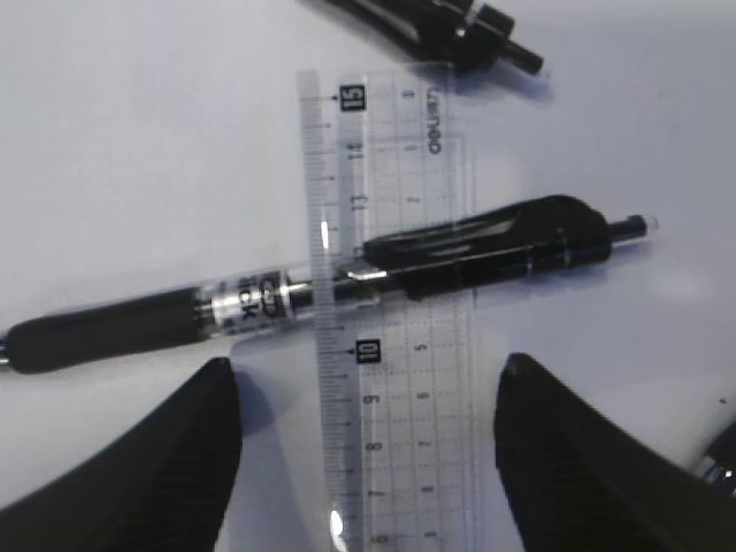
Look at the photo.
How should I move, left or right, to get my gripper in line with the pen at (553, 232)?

Right.

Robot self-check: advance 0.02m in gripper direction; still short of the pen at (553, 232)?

Nope.

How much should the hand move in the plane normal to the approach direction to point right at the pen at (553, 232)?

Right by 0.039m and up by 0.029m.

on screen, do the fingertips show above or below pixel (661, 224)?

Below.

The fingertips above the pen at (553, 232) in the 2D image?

Nope.

